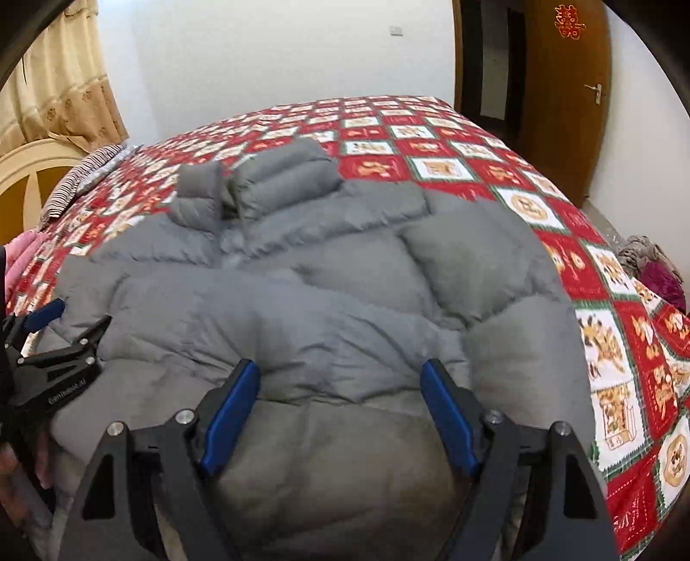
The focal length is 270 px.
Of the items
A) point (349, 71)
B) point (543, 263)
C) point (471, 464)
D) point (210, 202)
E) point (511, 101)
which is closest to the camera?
point (471, 464)

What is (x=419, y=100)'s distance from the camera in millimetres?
737

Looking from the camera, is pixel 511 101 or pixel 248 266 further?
pixel 511 101

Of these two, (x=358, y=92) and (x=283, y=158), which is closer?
(x=283, y=158)

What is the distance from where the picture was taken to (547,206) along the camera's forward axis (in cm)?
25.0

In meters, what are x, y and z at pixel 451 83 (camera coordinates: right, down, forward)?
(0.865, -1.601, 1.382)

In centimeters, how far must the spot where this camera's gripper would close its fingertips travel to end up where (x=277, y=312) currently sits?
4.2

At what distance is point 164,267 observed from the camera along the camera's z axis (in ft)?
0.619

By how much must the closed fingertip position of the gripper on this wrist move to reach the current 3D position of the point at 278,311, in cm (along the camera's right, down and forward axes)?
(-3.1, -2.8, 0.2)

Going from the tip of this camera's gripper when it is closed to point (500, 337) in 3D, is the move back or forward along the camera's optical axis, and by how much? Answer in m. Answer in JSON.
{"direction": "back", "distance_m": 0.022}

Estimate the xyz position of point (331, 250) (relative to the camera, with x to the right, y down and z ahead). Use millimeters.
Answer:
(-4, -32, 190)

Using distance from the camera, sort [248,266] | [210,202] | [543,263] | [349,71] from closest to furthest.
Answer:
1. [543,263]
2. [248,266]
3. [210,202]
4. [349,71]

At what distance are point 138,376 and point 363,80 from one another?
6.935 ft

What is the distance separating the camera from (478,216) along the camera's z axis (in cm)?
15.5

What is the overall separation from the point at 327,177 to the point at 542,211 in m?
0.265

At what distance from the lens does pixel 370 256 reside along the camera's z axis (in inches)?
6.72

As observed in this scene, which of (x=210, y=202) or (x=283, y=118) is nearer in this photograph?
(x=210, y=202)

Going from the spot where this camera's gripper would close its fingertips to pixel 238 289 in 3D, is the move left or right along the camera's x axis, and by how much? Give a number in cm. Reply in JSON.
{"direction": "left", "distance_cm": 5.7}

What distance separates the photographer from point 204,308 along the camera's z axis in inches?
5.32

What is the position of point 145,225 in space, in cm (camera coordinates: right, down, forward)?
(-22.5, -8.1, 24.2)

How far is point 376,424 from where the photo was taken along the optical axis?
0.340ft

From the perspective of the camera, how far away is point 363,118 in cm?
53.1

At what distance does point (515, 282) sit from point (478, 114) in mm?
3947

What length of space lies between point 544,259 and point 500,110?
4.263m

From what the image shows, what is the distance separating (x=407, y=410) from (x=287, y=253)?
0.462 ft

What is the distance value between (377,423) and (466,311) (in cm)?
7.2

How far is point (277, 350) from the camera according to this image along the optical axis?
0.398 feet
